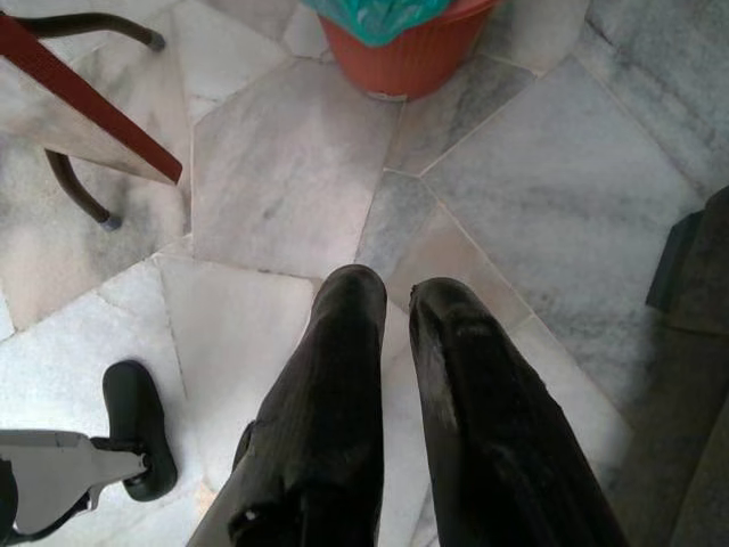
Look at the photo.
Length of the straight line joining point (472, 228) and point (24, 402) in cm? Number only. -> 69.5
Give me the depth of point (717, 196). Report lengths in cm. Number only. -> 56.8
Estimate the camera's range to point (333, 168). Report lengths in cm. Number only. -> 66.8
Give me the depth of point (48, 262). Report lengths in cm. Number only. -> 66.7
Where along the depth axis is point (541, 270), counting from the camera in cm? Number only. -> 65.6
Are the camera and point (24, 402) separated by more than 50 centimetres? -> Yes.
